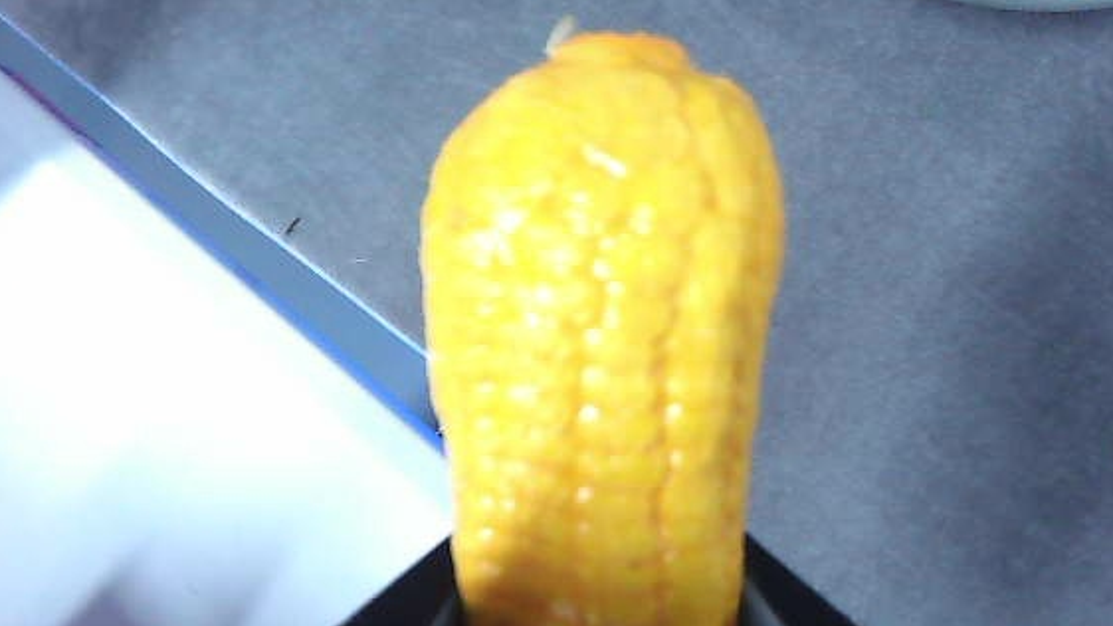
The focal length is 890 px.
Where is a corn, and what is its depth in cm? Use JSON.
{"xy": [605, 399], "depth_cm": 9.0}
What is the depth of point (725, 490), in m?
0.098
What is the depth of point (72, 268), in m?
0.390
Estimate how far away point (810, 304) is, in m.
0.320
